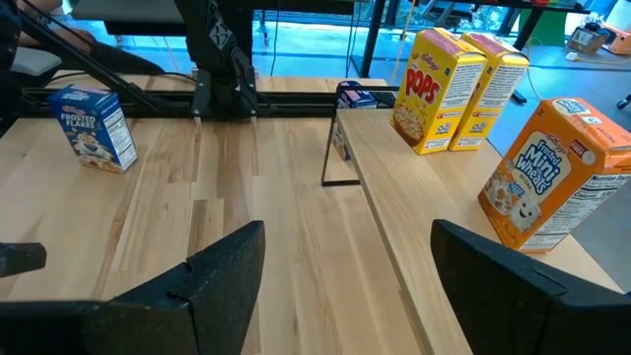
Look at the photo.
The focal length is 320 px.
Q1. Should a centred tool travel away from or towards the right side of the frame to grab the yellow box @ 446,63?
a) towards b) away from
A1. a

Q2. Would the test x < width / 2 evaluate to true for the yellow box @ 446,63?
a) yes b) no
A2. b

